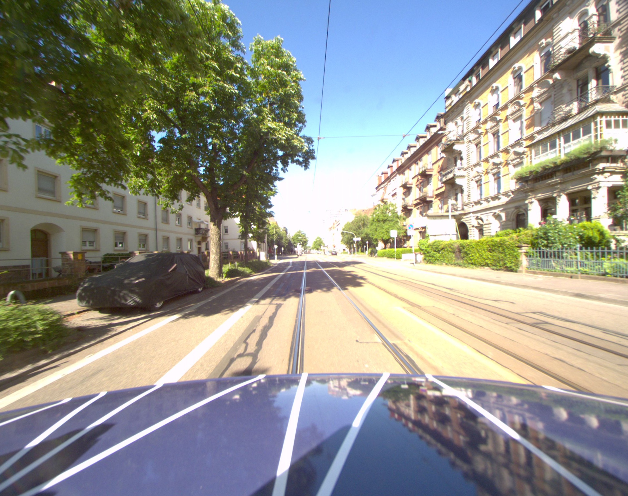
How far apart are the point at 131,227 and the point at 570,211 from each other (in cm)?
3244

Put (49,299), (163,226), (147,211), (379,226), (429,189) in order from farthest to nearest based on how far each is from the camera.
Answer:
(379,226) > (429,189) > (163,226) > (147,211) > (49,299)

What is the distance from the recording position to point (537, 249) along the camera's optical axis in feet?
39.7

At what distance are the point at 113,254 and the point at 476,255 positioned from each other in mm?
26105

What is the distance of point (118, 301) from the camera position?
19.1ft

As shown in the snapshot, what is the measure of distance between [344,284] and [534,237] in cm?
973

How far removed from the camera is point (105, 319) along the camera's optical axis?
6358mm

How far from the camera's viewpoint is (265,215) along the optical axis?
26.4 m

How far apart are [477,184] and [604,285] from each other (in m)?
18.6

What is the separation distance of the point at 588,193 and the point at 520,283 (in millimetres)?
10136

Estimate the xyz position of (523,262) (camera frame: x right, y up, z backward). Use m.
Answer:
(10.48, -0.77, -12.51)

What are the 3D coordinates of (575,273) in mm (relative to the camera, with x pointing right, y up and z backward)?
(10618, -1056, -10233)

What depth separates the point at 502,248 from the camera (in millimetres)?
13651

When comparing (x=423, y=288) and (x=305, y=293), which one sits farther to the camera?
(x=423, y=288)

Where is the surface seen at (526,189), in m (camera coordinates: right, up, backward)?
(13.89, 3.80, -16.46)

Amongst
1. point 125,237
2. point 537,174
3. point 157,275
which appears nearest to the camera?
point 157,275

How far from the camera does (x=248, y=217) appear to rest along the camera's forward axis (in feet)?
63.8

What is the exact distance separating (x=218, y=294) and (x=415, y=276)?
11017mm

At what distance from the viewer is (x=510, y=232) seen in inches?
756

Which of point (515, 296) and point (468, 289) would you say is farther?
point (468, 289)

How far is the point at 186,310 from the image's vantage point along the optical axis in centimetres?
748

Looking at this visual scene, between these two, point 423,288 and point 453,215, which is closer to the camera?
point 423,288

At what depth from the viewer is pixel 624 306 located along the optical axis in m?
6.58
